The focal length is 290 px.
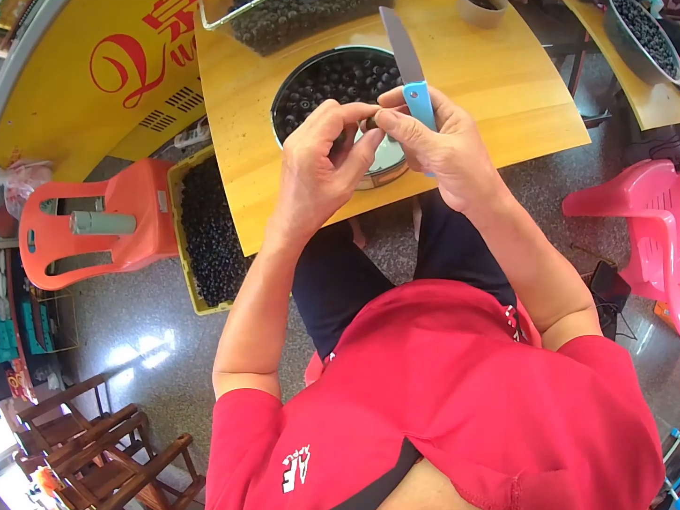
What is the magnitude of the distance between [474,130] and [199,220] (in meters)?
0.801

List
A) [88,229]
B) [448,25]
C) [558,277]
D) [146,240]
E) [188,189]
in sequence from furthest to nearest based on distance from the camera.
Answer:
1. [188,189]
2. [146,240]
3. [88,229]
4. [448,25]
5. [558,277]

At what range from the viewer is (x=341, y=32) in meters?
0.356

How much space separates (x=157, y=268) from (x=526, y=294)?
1.304 meters

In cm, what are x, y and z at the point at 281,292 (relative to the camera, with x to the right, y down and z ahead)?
(-6.3, 4.0, 30.6)

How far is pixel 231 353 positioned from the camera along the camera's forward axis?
31.2 cm

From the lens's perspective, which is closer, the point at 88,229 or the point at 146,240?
the point at 88,229

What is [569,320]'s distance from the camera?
0.238 metres

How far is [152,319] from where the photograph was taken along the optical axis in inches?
43.70

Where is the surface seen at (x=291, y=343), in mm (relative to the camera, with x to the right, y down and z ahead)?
(-176, 317, 993)

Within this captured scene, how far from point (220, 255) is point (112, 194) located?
18.83 inches

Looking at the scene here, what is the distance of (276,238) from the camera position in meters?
0.272

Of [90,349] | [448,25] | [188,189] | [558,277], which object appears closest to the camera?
[558,277]

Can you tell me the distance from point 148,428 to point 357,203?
1806 millimetres

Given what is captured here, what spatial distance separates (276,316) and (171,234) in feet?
2.112

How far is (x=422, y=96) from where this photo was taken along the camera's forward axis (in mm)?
210

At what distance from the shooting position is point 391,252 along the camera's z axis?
916 millimetres

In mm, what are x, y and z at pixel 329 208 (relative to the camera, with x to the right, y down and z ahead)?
(-9, -40, 248)

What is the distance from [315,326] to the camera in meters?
0.508

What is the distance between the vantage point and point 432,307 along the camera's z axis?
0.362 meters

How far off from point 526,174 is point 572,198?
0.189 m

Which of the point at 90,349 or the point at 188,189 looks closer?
the point at 188,189
